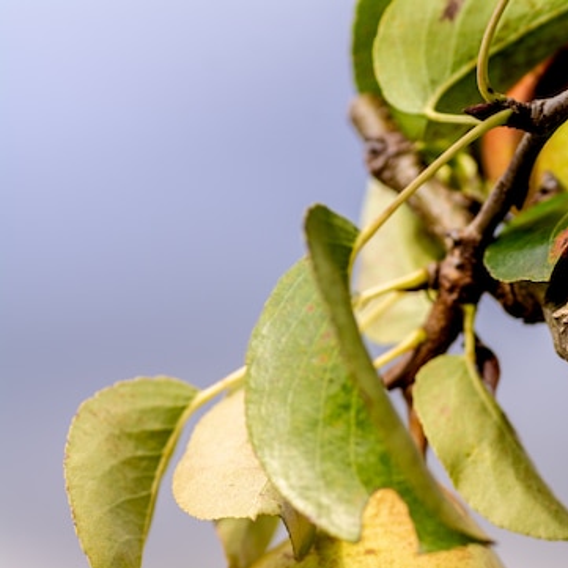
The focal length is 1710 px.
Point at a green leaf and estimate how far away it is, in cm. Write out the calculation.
Pixel: (334, 405)
Opposite edges: (309, 213), (422, 546)
Size in the image = √((422 - 309)² + (546 - 213)²) = 352 px
Actual size ≈ 6.1 cm
Distance = focal length · actual size / size in the image = 1710 · 6.1 / 352 = 29.6 cm
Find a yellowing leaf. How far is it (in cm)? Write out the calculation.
Pixel: (392, 266)
Opposite edges: (389, 189), (395, 342)
Size in the image = √((395 - 389)² + (342 - 189)²) = 153 px
Actual size ≈ 3.9 cm
Distance = focal length · actual size / size in the image = 1710 · 3.9 / 153 = 43.6 cm
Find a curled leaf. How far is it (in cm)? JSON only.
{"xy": [125, 502], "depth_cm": 36.4}
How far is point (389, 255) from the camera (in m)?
0.441
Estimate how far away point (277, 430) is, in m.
0.298
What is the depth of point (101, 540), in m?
0.346
